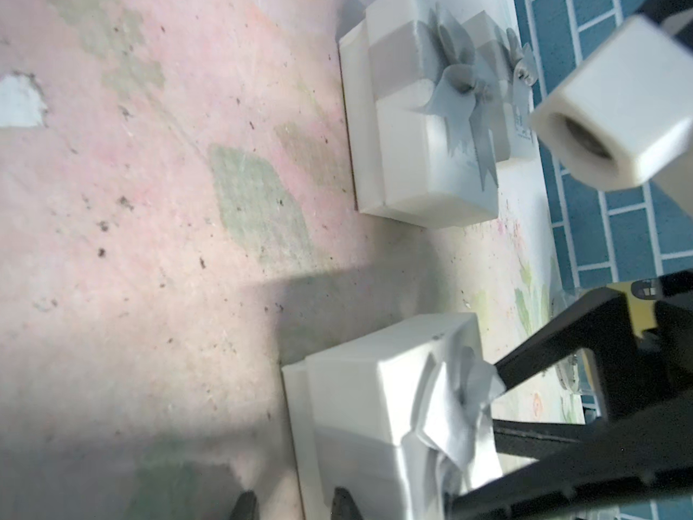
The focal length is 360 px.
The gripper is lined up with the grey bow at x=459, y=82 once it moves 6.2 centimeters right and 9.1 centimeters up.
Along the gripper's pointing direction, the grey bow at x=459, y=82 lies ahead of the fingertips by 9.3 centimeters.
